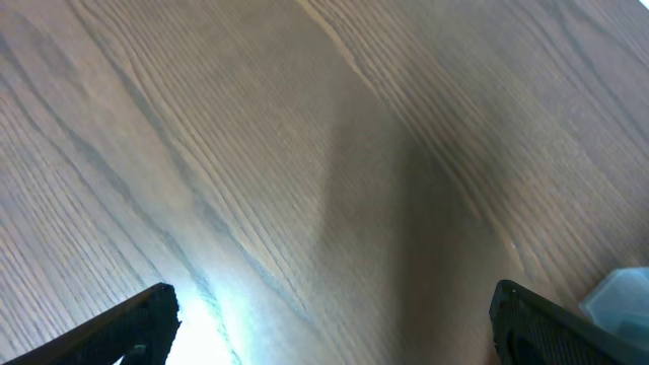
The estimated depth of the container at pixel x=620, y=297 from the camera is 31 centimeters.
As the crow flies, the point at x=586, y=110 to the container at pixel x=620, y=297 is 20 centimeters.
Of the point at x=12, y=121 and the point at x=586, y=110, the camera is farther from the point at x=586, y=110.
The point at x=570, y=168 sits 34 centimeters from the camera.
